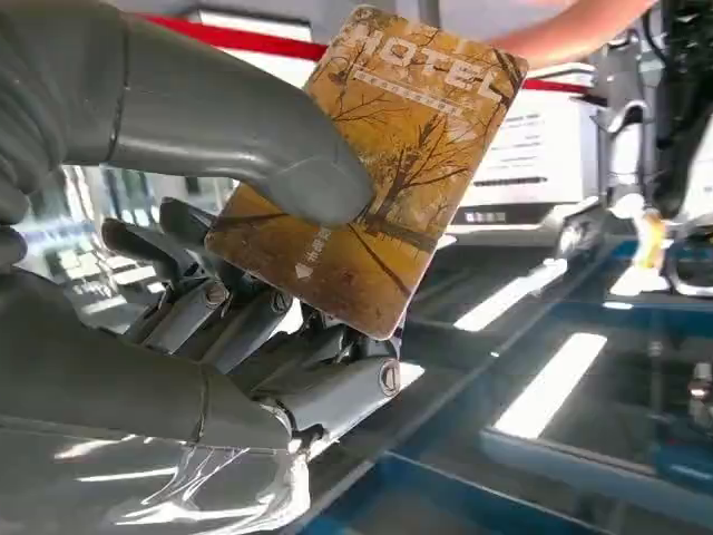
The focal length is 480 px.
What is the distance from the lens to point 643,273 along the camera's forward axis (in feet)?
5.819

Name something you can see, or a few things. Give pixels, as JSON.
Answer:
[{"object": "HOTEL card", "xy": [377, 166]}]

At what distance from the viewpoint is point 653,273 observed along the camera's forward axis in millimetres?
1758

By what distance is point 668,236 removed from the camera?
1757 millimetres

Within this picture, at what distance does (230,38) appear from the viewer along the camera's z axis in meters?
1.048
